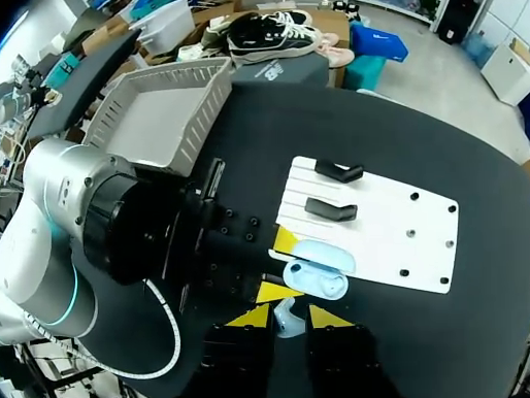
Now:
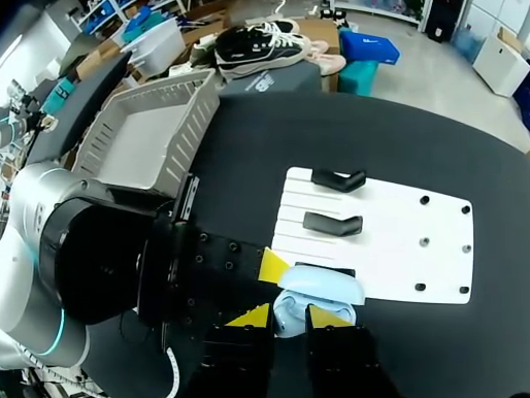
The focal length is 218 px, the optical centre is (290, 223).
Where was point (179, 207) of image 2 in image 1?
[208, 187]
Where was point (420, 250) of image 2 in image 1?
[406, 240]
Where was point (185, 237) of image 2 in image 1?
[213, 212]
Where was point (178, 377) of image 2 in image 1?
[180, 345]
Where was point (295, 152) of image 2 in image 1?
[300, 142]
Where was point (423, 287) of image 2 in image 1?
[406, 273]
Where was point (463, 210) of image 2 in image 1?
[450, 209]
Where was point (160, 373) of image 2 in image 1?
[161, 344]
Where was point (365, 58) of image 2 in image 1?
[374, 53]
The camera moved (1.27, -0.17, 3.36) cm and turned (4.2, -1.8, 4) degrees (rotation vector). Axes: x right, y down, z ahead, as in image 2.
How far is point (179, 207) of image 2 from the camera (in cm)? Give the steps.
Match in image 1: (208, 187)
Lens distortion: too large to triangulate
Estimated depth ≈ 13.2 cm
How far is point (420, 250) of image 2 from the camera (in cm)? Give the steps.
Match in image 1: (406, 240)
Lens distortion: too large to triangulate
Estimated depth ≈ 25.2 cm
